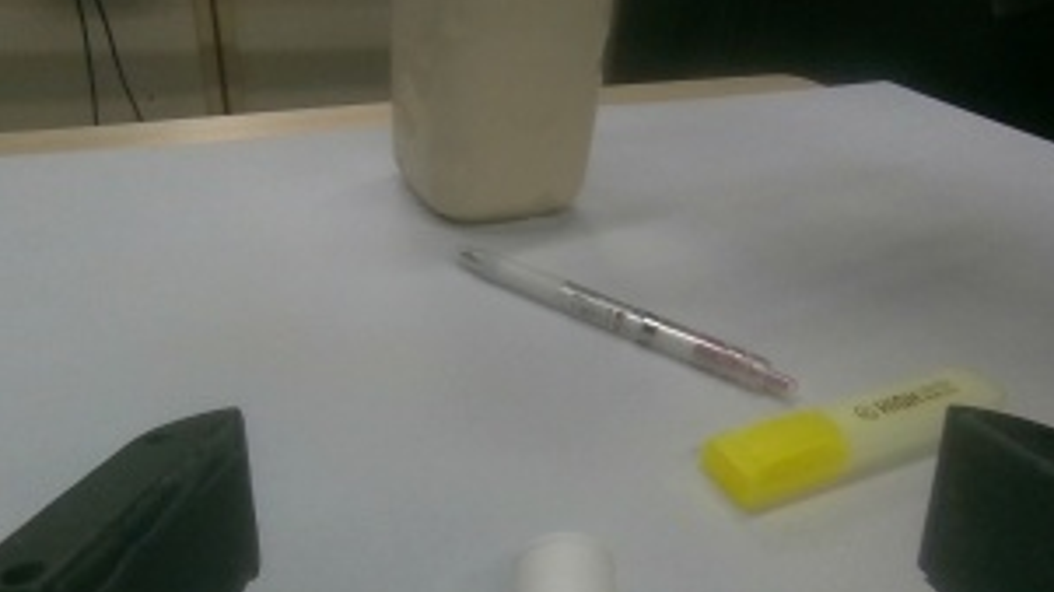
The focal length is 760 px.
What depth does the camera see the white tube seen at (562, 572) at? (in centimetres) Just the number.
17.0

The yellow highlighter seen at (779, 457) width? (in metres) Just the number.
0.024

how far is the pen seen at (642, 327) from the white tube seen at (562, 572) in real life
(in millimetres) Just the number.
140

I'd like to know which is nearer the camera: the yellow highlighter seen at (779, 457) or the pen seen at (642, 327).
yellow highlighter

